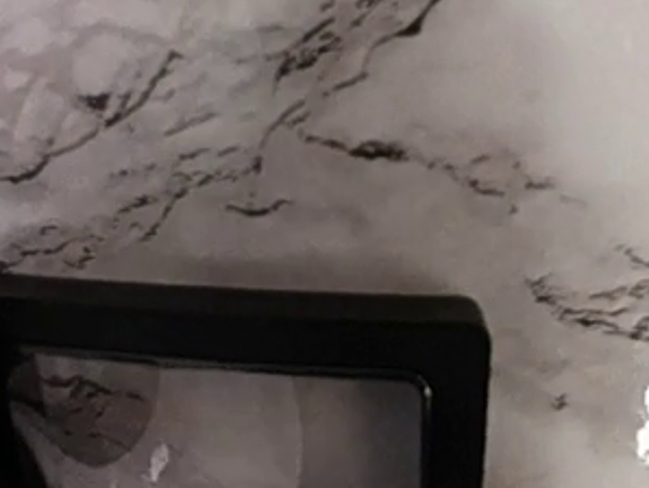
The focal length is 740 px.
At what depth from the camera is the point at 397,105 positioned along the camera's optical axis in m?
0.083

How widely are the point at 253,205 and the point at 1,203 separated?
3.7cm

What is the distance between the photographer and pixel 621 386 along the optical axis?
0.290 ft

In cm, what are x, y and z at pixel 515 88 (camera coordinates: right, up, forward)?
(2.1, 1.8, 8.0)

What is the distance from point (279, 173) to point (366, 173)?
1.0 centimetres

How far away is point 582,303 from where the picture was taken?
86 millimetres

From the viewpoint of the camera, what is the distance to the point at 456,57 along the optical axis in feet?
0.265

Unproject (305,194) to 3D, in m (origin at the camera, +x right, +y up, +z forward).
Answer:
(-0.002, 0.006, 0.088)

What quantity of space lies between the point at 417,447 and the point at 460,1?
56 millimetres

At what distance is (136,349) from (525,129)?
54mm

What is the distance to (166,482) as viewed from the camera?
0.335ft

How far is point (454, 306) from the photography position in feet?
0.285

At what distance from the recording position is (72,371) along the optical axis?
0.330 feet

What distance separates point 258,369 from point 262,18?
4.1 centimetres

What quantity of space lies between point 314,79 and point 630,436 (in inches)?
2.40

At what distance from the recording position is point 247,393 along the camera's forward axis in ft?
0.312

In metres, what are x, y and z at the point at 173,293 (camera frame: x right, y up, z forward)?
(-0.019, -0.006, 0.093)

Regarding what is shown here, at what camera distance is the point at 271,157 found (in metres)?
0.088
